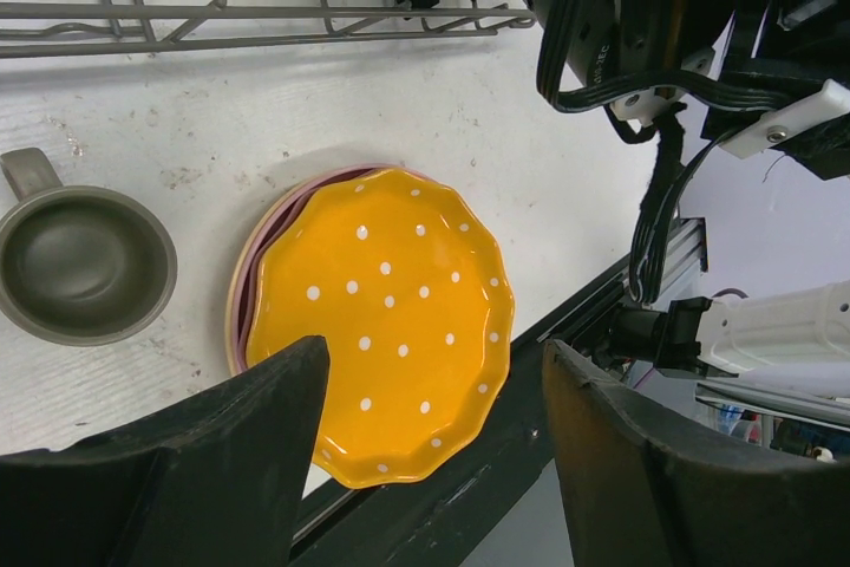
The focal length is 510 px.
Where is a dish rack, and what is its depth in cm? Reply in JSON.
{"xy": [4, 30], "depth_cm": 22.2}
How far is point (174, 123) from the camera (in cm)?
27.4
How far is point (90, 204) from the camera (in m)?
0.221
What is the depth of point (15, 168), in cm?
19.7
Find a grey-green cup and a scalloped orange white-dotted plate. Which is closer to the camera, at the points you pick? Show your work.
Grey-green cup: at (80, 254), depth: about 24.2 cm
Scalloped orange white-dotted plate: at (383, 278), depth: about 32.6 cm
Comparison: 24.2 < 32.6
Closer to the camera: grey-green cup
